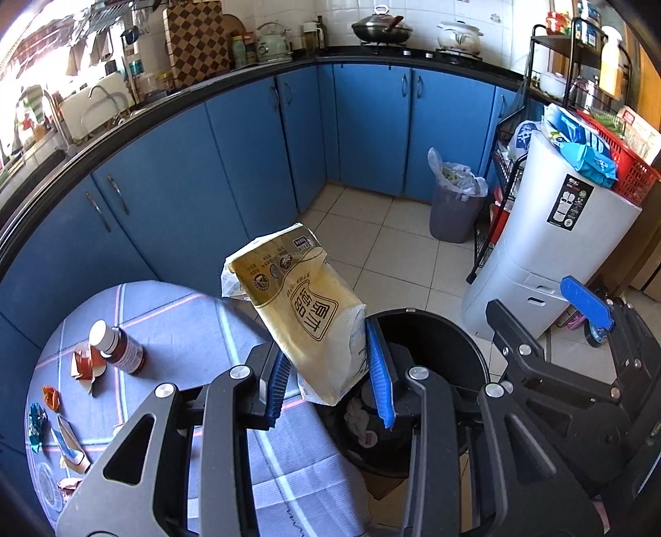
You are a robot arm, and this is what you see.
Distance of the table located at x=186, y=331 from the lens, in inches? 10 inches
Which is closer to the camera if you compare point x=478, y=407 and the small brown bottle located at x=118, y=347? point x=478, y=407
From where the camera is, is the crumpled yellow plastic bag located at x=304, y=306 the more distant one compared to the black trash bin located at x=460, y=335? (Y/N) N
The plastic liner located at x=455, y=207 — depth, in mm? 974 millimeters
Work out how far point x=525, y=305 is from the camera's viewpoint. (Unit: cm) 62 centimeters
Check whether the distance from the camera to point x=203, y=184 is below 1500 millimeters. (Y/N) Y
